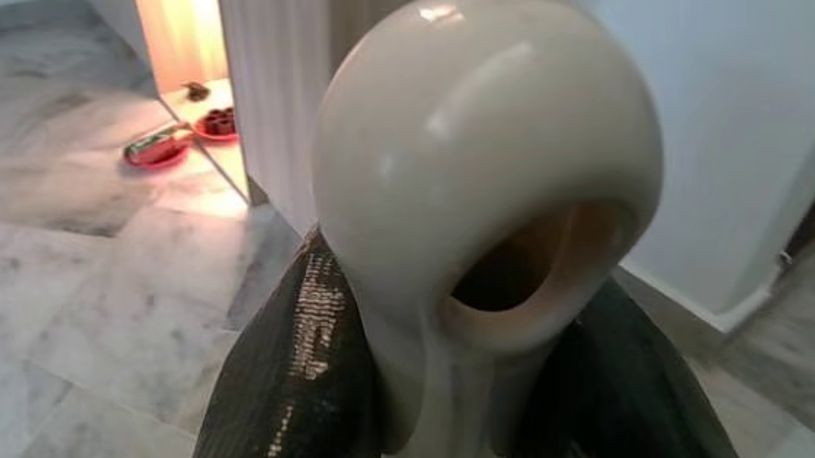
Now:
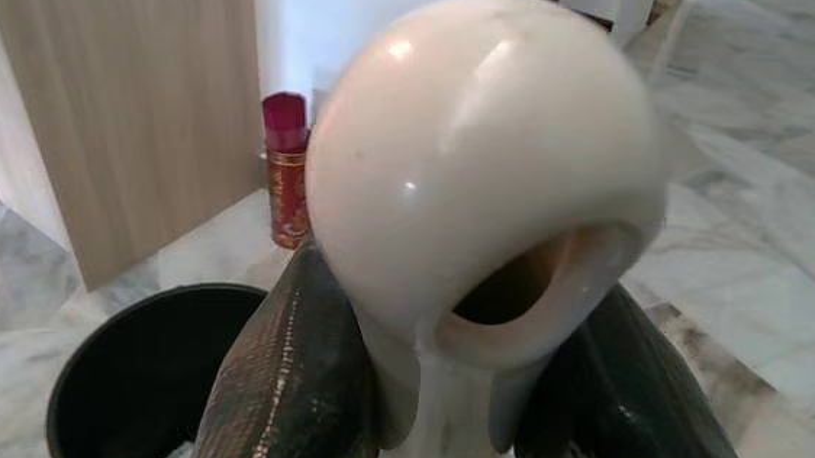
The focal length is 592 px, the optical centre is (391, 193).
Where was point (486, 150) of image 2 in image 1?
moved
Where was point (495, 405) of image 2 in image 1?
on the gripper
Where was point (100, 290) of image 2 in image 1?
hidden
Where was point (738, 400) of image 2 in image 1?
out of view
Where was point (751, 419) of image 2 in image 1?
out of view
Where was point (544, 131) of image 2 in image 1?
moved
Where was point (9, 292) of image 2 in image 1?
hidden
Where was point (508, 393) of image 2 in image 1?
on the gripper
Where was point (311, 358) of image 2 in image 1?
on the gripper
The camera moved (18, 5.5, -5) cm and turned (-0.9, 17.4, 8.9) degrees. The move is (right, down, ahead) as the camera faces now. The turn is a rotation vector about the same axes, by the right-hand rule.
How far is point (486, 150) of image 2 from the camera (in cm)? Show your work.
Same point in image 1: it moved, so can't triangulate
Estimated depth ≈ 6.1 cm
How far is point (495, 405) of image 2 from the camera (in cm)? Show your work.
Same point in image 1: it moves with the camera, so can't triangulate
Estimated depth ≈ 6.7 cm
